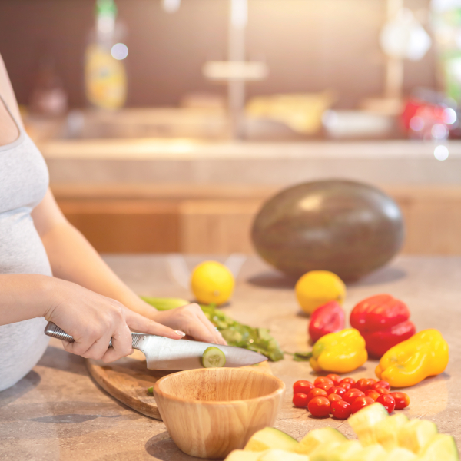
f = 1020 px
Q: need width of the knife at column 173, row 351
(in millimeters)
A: Roughly 38 millimeters.
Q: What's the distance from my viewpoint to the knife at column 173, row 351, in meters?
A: Roughly 1.39 meters.
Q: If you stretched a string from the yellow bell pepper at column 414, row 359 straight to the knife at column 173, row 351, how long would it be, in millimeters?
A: Roughly 339 millimeters.
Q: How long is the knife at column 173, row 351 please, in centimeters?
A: Roughly 30 centimeters.
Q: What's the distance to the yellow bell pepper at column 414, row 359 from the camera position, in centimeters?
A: Roughly 143 centimeters.
